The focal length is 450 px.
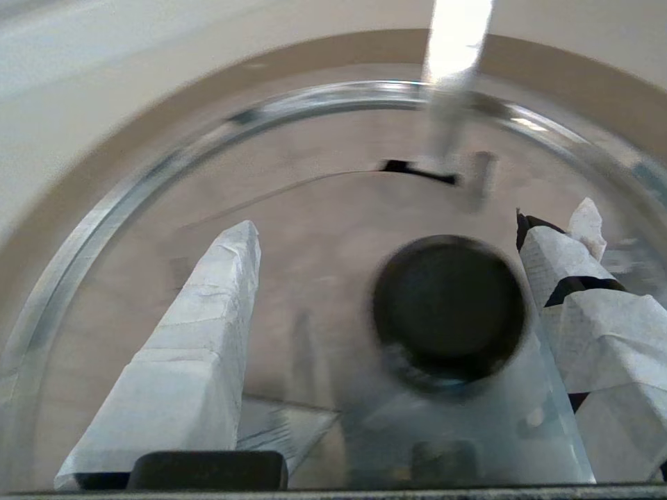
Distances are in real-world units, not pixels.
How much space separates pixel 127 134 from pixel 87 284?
0.069 meters

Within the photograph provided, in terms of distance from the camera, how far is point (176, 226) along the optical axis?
0.180 metres

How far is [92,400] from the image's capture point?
0.507 feet

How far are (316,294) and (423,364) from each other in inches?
2.02

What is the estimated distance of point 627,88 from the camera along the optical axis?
0.535 ft

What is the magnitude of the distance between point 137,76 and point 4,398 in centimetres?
15.0

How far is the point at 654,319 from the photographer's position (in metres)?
0.079

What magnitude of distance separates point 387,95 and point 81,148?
0.456 ft

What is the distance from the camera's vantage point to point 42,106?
224mm

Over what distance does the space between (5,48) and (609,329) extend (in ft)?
0.866

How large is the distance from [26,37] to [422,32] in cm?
18.0

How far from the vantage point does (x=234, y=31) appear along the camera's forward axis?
0.222 meters

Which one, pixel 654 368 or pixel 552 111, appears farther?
pixel 552 111

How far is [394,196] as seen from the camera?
16.8 centimetres

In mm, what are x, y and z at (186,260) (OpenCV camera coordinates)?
(-55, 4, 173)

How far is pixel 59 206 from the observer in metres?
0.190

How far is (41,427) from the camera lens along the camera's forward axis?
0.153 m

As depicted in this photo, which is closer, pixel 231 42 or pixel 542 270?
pixel 542 270

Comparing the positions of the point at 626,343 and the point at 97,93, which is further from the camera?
the point at 97,93

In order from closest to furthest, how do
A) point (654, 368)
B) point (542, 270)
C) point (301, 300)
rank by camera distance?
point (654, 368) < point (542, 270) < point (301, 300)

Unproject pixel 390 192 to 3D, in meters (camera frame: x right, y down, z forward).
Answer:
(0.022, -0.022, 0.169)

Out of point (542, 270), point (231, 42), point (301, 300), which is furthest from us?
point (231, 42)

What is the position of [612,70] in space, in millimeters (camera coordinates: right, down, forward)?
(109, -70, 168)
